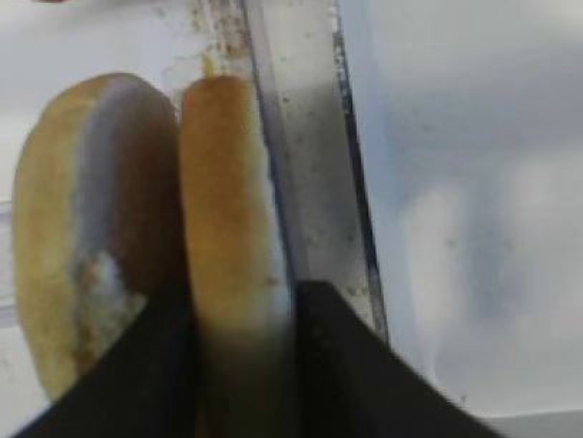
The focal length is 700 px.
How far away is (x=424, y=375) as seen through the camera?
20.4 centimetres

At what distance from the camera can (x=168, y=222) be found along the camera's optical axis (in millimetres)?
129

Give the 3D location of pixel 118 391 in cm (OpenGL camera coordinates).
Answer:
(-2.0, -2.0, -8.2)

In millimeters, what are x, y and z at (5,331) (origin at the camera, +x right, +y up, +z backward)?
(-86, -34, -209)

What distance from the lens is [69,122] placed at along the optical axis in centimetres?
12.1

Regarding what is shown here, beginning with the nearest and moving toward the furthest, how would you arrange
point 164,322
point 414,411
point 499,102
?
point 414,411 < point 164,322 < point 499,102

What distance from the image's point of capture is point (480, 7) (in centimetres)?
17.6

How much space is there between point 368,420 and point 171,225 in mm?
64

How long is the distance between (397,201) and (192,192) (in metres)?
0.094

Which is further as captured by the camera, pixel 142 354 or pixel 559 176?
pixel 559 176

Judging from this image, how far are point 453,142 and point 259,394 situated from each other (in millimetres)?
104

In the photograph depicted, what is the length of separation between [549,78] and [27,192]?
13.0cm

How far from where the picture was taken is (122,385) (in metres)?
0.084

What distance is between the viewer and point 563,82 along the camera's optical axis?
7.10 inches

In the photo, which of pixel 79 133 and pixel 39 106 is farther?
pixel 39 106

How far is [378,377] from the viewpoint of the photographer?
87mm

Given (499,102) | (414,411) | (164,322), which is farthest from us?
(499,102)

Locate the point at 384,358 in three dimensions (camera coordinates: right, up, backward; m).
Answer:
(0.012, -0.018, -0.092)

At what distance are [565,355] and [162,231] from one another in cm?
12.7

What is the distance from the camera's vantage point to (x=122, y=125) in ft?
0.417

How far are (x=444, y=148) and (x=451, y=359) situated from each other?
0.197 feet

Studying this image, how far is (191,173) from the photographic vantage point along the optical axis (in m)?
0.108

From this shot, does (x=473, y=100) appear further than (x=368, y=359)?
Yes
